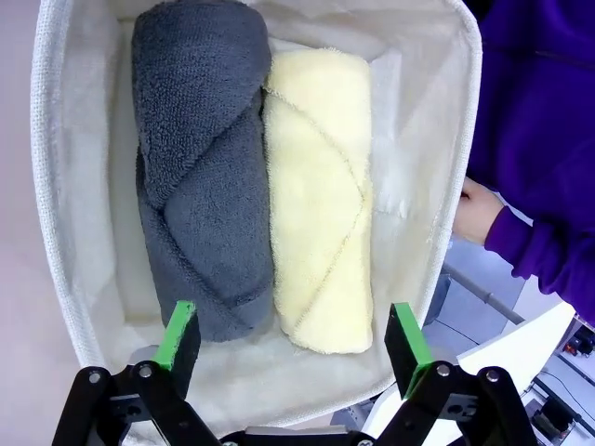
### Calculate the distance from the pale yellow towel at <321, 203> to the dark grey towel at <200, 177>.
I get 8.1cm.

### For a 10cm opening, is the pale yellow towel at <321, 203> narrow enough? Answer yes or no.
Yes.

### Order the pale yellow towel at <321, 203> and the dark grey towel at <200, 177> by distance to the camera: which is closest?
Closer: the dark grey towel

